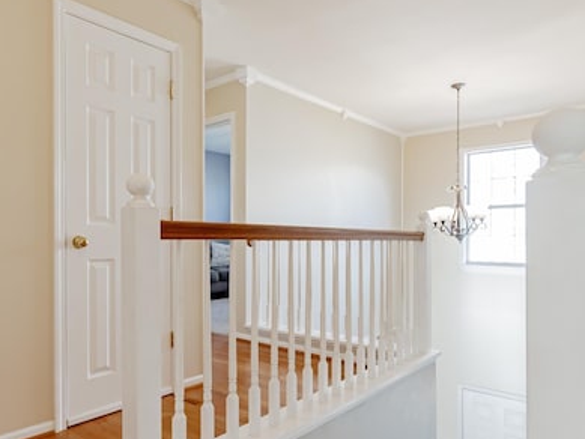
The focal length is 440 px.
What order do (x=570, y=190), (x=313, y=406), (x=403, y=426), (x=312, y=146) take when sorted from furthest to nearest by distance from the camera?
(x=312, y=146) > (x=403, y=426) > (x=313, y=406) > (x=570, y=190)

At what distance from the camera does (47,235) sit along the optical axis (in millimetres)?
2102

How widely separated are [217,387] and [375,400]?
984mm

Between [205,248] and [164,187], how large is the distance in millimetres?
1190

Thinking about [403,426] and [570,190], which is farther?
[403,426]

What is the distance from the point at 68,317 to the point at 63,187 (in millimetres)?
638

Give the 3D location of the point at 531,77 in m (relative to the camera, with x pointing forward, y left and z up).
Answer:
(4.16, -2.25, 1.33)

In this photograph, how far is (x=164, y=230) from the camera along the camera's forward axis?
1.38m

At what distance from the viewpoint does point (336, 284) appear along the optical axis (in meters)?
2.07

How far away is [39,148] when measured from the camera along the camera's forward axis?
210 centimetres

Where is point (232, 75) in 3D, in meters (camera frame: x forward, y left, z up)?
(4.21, 0.56, 1.34)

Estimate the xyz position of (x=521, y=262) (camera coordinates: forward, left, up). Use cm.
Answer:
(528, -278, -53)

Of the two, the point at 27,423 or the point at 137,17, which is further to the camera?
the point at 137,17

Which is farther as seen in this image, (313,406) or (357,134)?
(357,134)

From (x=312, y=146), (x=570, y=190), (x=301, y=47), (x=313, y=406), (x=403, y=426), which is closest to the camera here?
(x=570, y=190)

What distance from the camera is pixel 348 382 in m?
2.13

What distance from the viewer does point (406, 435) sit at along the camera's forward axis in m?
2.52

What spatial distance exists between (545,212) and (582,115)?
0.51ft

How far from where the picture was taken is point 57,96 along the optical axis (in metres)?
2.15

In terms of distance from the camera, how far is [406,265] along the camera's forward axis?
274 cm

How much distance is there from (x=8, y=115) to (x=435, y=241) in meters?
5.02

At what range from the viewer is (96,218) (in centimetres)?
228

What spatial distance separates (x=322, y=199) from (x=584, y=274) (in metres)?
4.27
